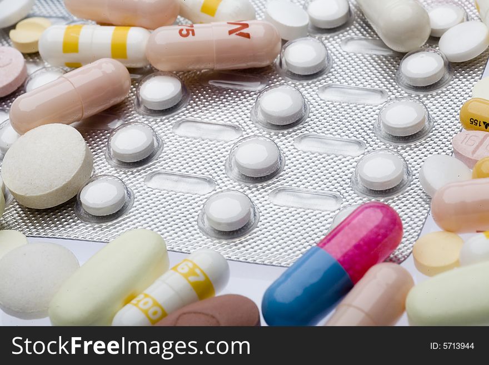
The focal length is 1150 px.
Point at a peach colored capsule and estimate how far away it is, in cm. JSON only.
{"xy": [214, 46], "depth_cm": 15.9}
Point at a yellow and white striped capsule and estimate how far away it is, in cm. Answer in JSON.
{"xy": [176, 289], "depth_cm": 13.5}
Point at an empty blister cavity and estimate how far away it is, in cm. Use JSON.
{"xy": [305, 199], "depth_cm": 15.2}
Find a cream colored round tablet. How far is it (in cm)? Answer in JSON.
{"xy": [437, 252], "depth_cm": 14.1}
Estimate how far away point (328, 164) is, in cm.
15.5
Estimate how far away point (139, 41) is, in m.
0.163
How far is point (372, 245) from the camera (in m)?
0.136
